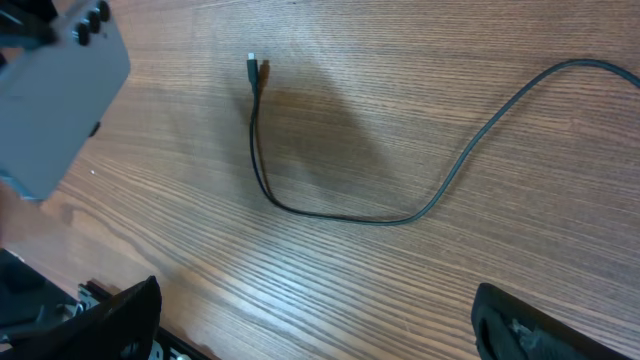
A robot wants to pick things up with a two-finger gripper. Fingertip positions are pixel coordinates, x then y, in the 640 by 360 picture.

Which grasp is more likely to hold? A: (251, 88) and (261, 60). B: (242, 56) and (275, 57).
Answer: B

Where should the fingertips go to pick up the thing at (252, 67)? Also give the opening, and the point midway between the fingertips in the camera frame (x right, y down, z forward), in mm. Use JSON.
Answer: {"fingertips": [[245, 73], [268, 75]], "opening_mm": 33, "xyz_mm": [-66, -114, 354]}

